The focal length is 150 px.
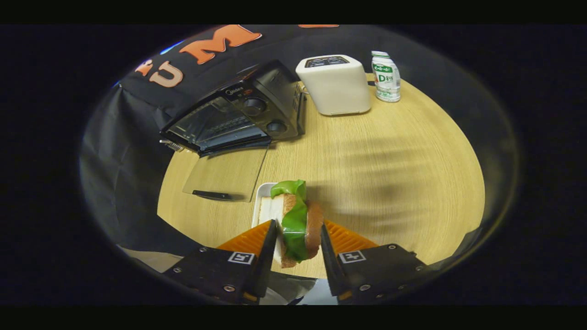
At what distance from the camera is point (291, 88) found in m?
0.286

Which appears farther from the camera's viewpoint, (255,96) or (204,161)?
(204,161)

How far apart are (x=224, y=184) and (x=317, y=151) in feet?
0.774

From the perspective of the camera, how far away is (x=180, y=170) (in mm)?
495

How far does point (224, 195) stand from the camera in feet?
0.956

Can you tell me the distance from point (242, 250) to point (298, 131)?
27.3cm

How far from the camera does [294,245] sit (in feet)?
0.386

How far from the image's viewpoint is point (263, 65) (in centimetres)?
20.1

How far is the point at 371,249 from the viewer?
0.074 m

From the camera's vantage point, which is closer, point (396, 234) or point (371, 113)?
point (396, 234)

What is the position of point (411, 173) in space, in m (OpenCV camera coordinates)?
(0.186, 0.005, 0.193)

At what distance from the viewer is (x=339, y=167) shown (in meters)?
0.248

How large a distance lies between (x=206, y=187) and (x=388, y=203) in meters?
0.421

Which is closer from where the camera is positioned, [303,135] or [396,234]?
[396,234]

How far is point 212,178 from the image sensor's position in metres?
0.368

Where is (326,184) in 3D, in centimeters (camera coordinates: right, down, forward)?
(4.8, 2.6, 24.1)
